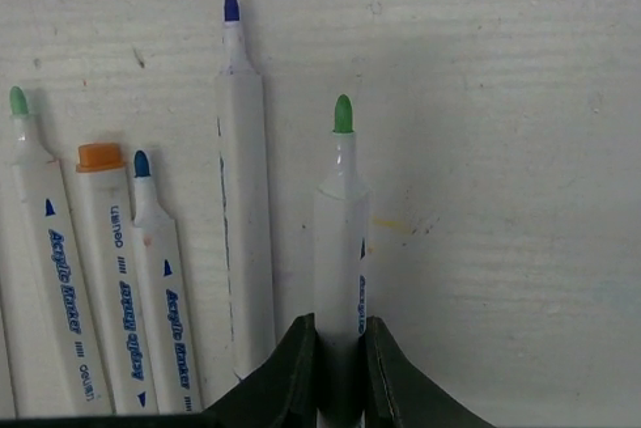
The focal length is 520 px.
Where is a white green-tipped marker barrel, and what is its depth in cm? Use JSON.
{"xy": [342, 198], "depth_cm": 11.2}
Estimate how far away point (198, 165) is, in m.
0.147
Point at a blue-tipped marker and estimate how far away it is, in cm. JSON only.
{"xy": [232, 5], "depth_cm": 13.2}
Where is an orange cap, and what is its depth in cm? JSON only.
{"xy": [97, 156], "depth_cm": 14.0}
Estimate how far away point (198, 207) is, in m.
0.150
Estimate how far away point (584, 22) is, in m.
0.130
